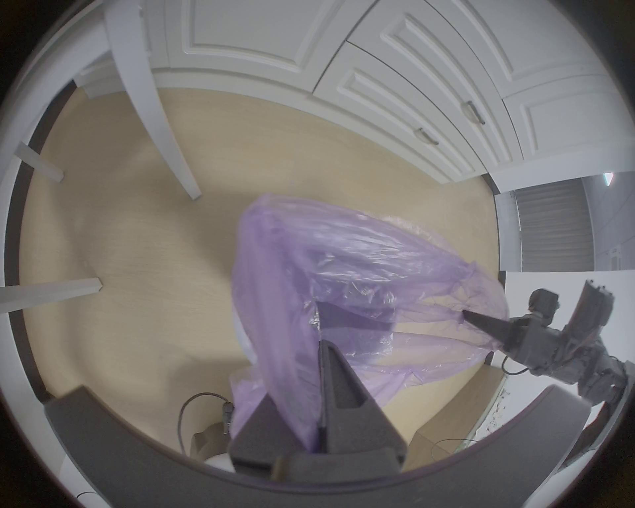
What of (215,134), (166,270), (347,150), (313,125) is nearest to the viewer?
(166,270)

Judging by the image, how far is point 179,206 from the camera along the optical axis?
1.036ft

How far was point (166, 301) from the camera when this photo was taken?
11.77 inches

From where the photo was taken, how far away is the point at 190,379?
300mm

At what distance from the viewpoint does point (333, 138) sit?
0.486 meters

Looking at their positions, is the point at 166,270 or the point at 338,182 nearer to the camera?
the point at 166,270

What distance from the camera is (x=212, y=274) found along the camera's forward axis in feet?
1.138

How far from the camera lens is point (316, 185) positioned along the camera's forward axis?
0.459 m

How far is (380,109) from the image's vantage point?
39.3cm

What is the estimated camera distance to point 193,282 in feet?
1.077

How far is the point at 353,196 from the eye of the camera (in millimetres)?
509

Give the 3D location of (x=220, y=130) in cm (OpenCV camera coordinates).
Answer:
(-25.1, -32.3, 34.7)

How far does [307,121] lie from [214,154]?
0.298 meters

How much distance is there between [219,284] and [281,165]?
13.13 inches

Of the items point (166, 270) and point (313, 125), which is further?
point (313, 125)

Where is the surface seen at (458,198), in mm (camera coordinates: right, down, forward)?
(902, -357, 870)

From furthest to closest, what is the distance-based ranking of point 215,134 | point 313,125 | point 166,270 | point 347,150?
point 347,150 > point 313,125 > point 215,134 > point 166,270

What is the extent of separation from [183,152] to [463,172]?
1.046m

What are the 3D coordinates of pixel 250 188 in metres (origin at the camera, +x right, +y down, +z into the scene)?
(-0.162, -0.160, 0.385)

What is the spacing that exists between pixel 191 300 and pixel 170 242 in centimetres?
13.7

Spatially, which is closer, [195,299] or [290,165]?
[195,299]

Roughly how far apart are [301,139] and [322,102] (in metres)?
0.132

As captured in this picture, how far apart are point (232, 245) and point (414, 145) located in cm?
68.8
